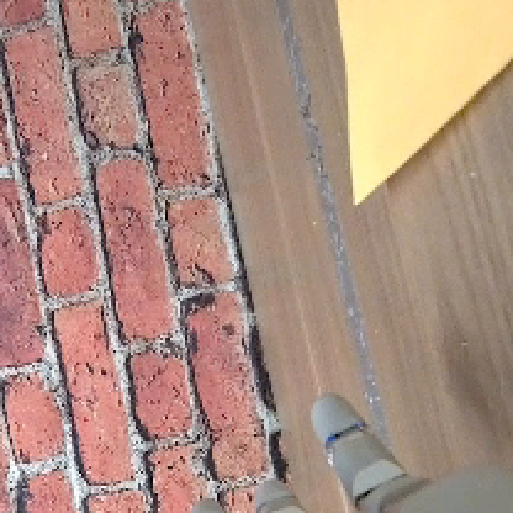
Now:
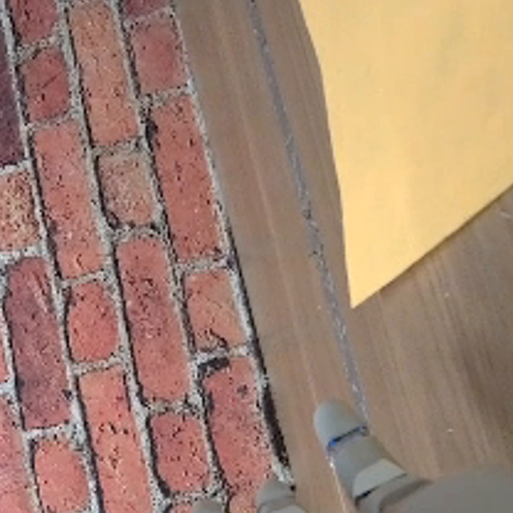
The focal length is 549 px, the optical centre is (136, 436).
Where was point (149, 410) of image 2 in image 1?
[128, 350]
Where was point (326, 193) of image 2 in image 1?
[327, 79]
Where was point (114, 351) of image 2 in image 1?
[92, 285]
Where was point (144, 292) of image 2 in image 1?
[124, 220]
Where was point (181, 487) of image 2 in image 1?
[161, 431]
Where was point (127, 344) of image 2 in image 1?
[105, 277]
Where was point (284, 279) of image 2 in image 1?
[276, 199]
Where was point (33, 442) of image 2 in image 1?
[4, 382]
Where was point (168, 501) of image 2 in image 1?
[148, 446]
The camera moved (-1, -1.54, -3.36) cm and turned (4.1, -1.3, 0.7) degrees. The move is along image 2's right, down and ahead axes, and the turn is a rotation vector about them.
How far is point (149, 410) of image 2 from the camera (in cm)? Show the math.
Match in image 1: (128, 350)
Lens distortion: small, but non-square pixels can throw off triangulation
Depth by eye ≈ 62.2 cm
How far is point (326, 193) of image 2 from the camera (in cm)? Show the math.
Match in image 1: (327, 79)
Lens distortion: small, but non-square pixels can throw off triangulation
Depth by eye ≈ 30.7 cm
